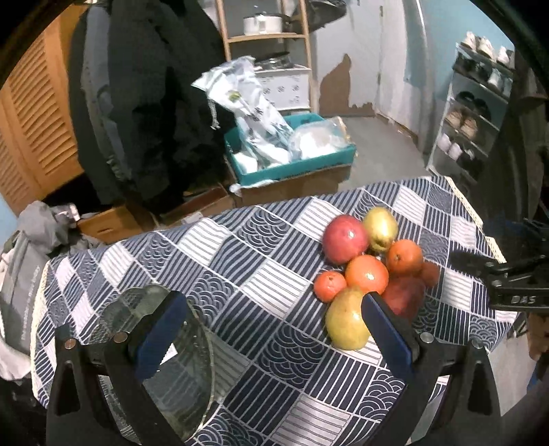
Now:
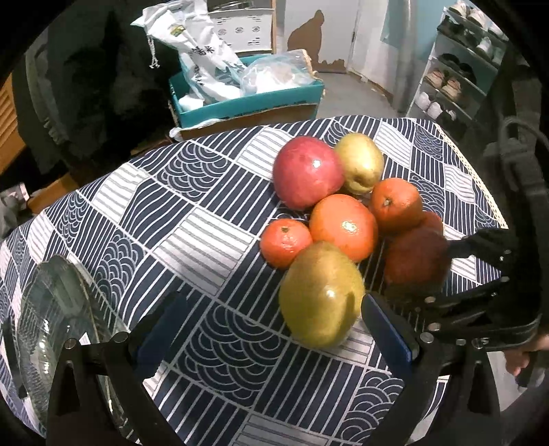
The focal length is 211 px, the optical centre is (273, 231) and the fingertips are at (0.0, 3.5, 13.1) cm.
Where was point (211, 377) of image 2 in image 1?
[278, 369]
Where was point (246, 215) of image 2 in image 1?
[303, 266]
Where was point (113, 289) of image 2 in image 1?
[205, 312]
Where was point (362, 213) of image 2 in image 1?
[379, 267]
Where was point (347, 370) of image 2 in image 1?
[365, 368]
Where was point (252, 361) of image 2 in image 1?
[305, 360]
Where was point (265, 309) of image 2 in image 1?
[315, 327]
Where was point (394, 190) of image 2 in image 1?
[402, 249]
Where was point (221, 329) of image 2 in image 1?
[286, 339]
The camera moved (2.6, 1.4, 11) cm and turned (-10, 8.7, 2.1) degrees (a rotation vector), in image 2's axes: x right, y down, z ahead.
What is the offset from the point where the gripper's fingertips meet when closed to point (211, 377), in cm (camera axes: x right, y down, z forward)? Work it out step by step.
Match in image 1: (278, 369)
Lens distortion: large, but it has little effect on this depth
Without the rotation = (278, 369) rotated by (10, -8.7, -2.1) degrees = (251, 322)
Parallax in y = 322 - 377 = -55 px
Pixels from centre = 322 - 231 = 91 px
Depth = (focal length * move down - pixels from centre * move ahead) / parallax = (211 * 1.4 - 91 * 11) / (-55) = (295.4 - 1001) / (-55) = -705.6 / (-55) = 12.8 cm
Right of the camera ~ -4.7 cm
Down from the camera ~ 11.2 cm
Offset = (right, down, depth) - fingertips = (-4.7, 11.2, 12.8) - (0.0, 3.5, 13.1) = (-4.7, 7.7, -0.3) cm
Between the fingers? no
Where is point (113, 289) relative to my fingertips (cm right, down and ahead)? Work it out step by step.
Match in image 1: (205, 312)
Lens distortion: too large to triangulate
Depth by eye ~ 15.7 cm
Right of the camera ~ -15.7 cm
Down from the camera ~ 5.7 cm
Offset = (right, down, depth) - fingertips = (-15.7, 5.7, 15.7) - (0.0, 3.5, 13.1) = (-15.7, 2.2, 2.6) cm
Between the fingers? no
